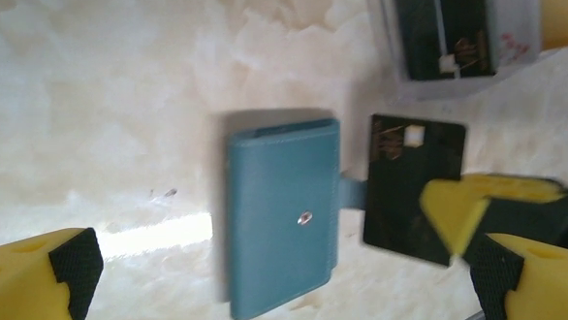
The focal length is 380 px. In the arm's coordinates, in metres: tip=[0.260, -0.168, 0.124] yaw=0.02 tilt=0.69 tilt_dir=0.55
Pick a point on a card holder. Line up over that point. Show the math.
Card holder: pixel (284, 166)
Going straight down, the gripper lands at: (151, 156)
Offset right in the image ≈ 0.066 m
Offset up in the image ≈ -0.010 m
Image right, in the arm's axes = (cos(yaw), sin(yaw)) = (cos(0.02), sin(0.02)) = (1.000, 0.020)
Image up, in the arm's axes = (-sin(yaw), cos(yaw)) = (-0.020, 1.000)
Move = offset right · image right + offset up · image up = 0.066 · (1.000, 0.020) + (-0.010) · (-0.020, 1.000) = (0.066, -0.009) m
New position = tip + move = (0.260, -0.168) + (0.066, -0.009) = (0.326, -0.177) m
Length of the move = √(0.066² + (-0.009)²) = 0.067 m
Lined up already (within 0.02 m)? 0.067 ≥ 0.02, so no
